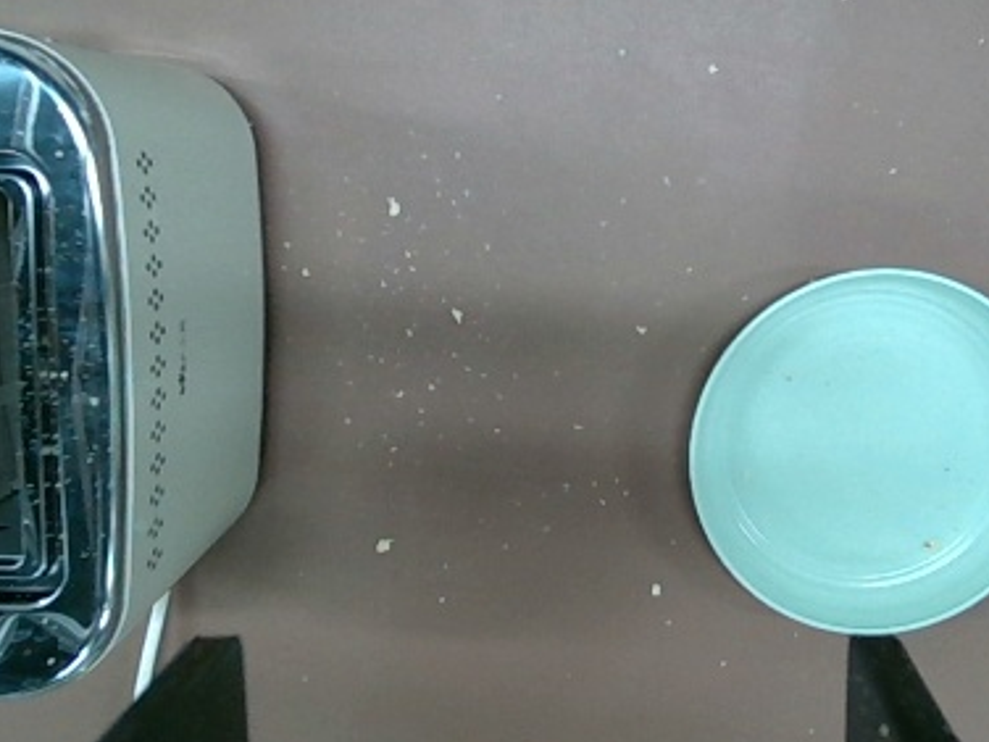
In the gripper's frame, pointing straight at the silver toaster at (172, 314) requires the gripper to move up.
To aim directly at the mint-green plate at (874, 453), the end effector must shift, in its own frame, down.
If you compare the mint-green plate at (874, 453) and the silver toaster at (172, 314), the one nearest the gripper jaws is the silver toaster.
